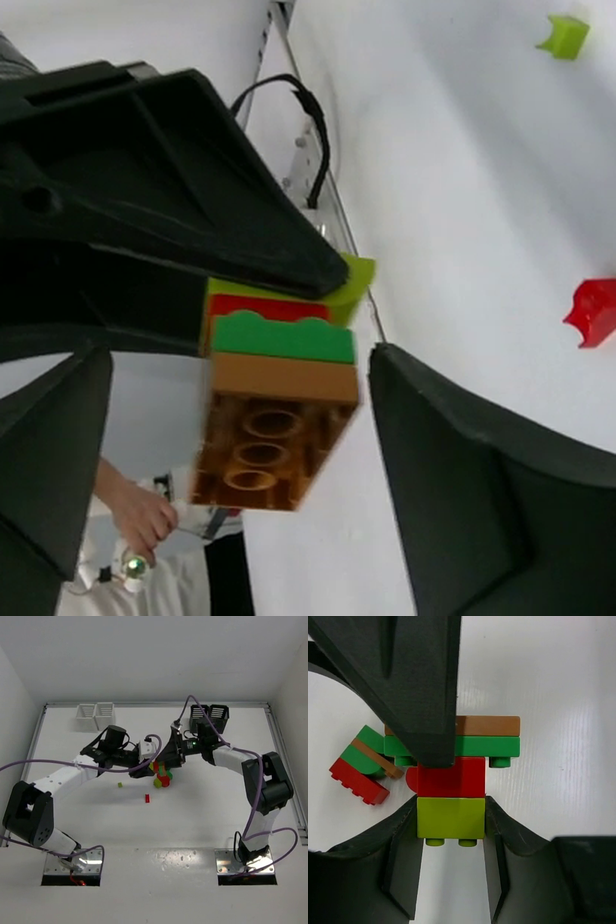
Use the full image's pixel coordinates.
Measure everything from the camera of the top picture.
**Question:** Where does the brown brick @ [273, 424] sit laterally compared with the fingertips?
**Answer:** 0.7 cm to the right.

